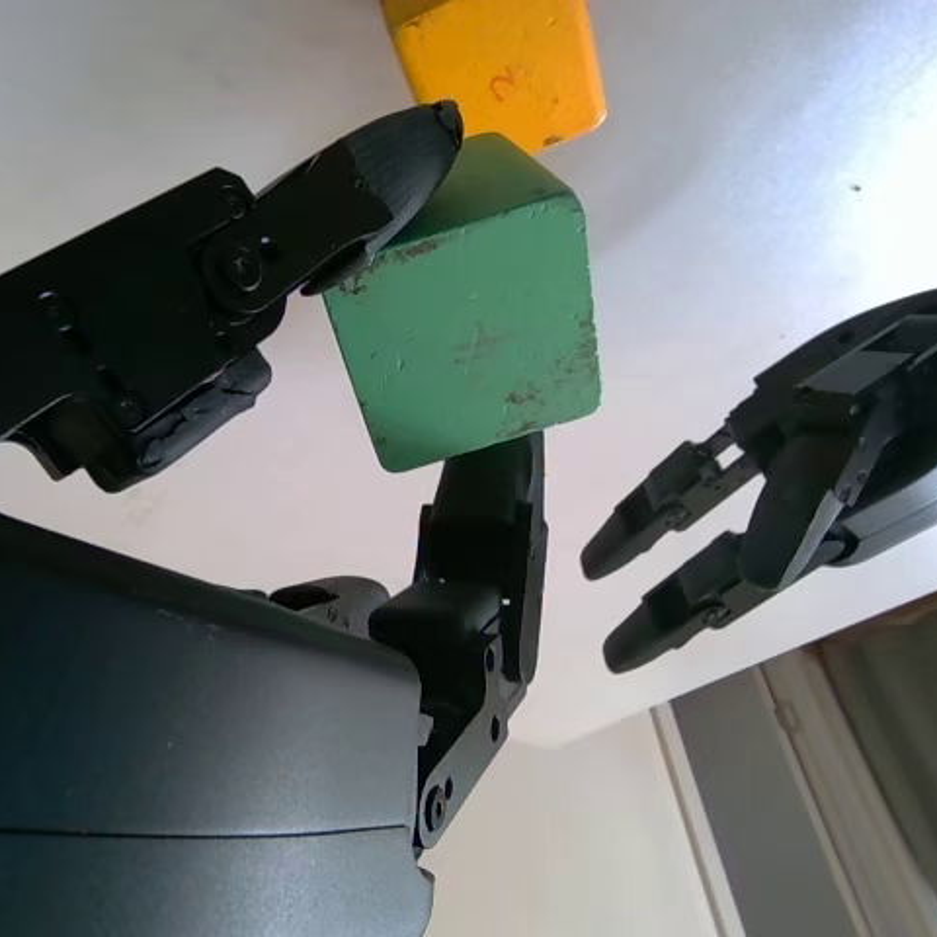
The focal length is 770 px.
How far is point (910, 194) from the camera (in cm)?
34.1
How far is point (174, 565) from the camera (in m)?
0.578
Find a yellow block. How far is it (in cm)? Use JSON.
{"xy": [498, 63], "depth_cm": 19.8}
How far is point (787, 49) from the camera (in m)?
0.291
